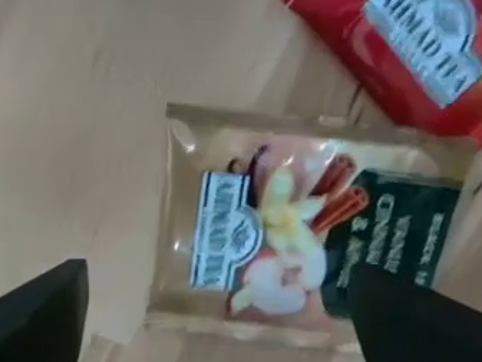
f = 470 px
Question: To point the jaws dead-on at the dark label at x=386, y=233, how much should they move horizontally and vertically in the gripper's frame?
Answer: 1.7 inches to the right and 0.3 inches up in the end effector's frame.

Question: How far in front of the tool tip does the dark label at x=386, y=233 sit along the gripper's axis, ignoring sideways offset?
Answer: 0.6 inches or so.

